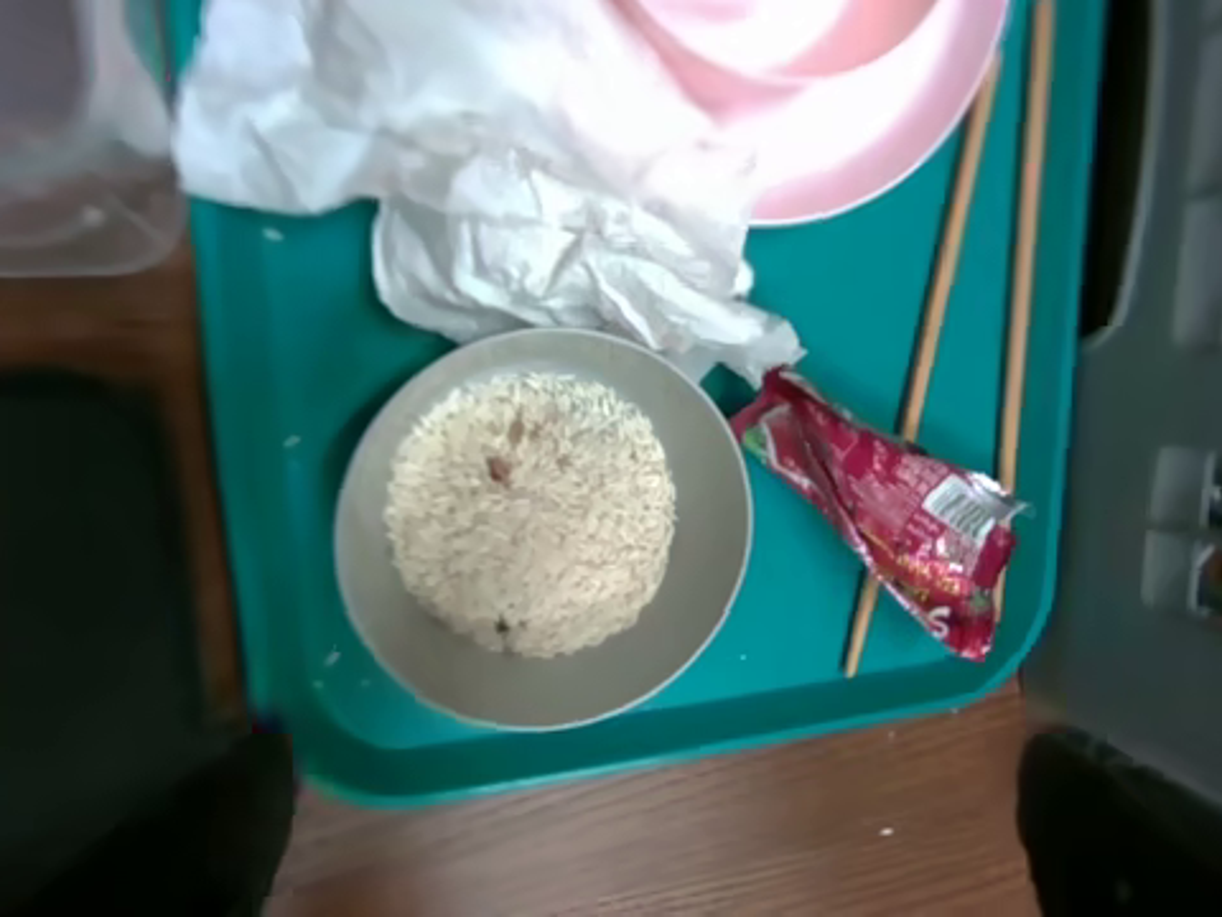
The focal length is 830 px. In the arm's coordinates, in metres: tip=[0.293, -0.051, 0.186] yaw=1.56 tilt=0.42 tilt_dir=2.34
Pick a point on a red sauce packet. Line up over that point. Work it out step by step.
Red sauce packet: pixel (889, 510)
Going straight down, the gripper lands at: (489, 479)
Gap right in the image ≈ 0.142 m
Gap up in the image ≈ -0.017 m
Image right, in the arm's axes = (cos(yaw), sin(yaw)) = (cos(1.56), sin(1.56)) = (0.011, 1.000)
Image up, in the arm's axes = (-sin(yaw), cos(yaw)) = (-1.000, 0.011)
Move = gap right · image right + gap up · image up = 0.142 · (0.011, 1.000) + (-0.017) · (-1.000, 0.011) = (0.019, 0.142) m
New position = tip + move = (0.293, -0.051) + (0.019, 0.142) = (0.312, 0.091) m
Length of the move = √(0.019² + 0.142²) = 0.143 m
Lined up before the move (within 0.02 m)? 0.143 ≥ 0.02, so no
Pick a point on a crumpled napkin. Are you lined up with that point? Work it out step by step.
Crumpled napkin: pixel (482, 177)
Going straight down, the gripper lands at: (489, 479)
Gap right in the image ≈ -0.005 m
Gap up in the image ≈ 0.085 m
Image right, in the arm's axes = (cos(yaw), sin(yaw)) = (cos(1.56), sin(1.56)) = (0.011, 1.000)
Image up, in the arm's axes = (-sin(yaw), cos(yaw)) = (-1.000, 0.011)
Move = gap right · image right + gap up · image up = -0.005 · (0.011, 1.000) + 0.085 · (-1.000, 0.011) = (-0.085, -0.004) m
New position = tip + move = (0.293, -0.051) + (-0.085, -0.004) = (0.208, -0.055) m
Length of the move = √((-0.085)² + (-0.004)²) = 0.085 m
Lined up (within 0.02 m)? 0.085 ≥ 0.02, so no
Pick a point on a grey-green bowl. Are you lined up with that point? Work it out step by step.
Grey-green bowl: pixel (711, 574)
Going straight down, the gripper lands at: (489, 479)
Gap right in the image ≈ 0.068 m
Gap up in the image ≈ -0.031 m
Image right, in the arm's axes = (cos(yaw), sin(yaw)) = (cos(1.56), sin(1.56)) = (0.011, 1.000)
Image up, in the arm's axes = (-sin(yaw), cos(yaw)) = (-1.000, 0.011)
Move = gap right · image right + gap up · image up = 0.068 · (0.011, 1.000) + (-0.031) · (-1.000, 0.011) = (0.032, 0.068) m
New position = tip + move = (0.293, -0.051) + (0.032, 0.068) = (0.325, 0.017) m
Length of the move = √(0.032² + 0.068²) = 0.075 m
Lined up (within 0.02 m)? 0.075 ≥ 0.02, so no
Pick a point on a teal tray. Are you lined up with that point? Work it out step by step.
Teal tray: pixel (263, 459)
Going straight down, the gripper lands at: (489, 479)
Gap right in the image ≈ -0.066 m
Gap up in the image ≈ 0.008 m
Image right, in the arm's axes = (cos(yaw), sin(yaw)) = (cos(1.56), sin(1.56)) = (0.011, 1.000)
Image up, in the arm's axes = (-sin(yaw), cos(yaw)) = (-1.000, 0.011)
Move = gap right · image right + gap up · image up = -0.066 · (0.011, 1.000) + 0.008 · (-1.000, 0.011) = (-0.009, -0.066) m
New position = tip + move = (0.293, -0.051) + (-0.009, -0.066) = (0.284, -0.117) m
Length of the move = √((-0.009)² + (-0.066)²) = 0.067 m
Lined up (within 0.02 m)? 0.067 ≥ 0.02, so no
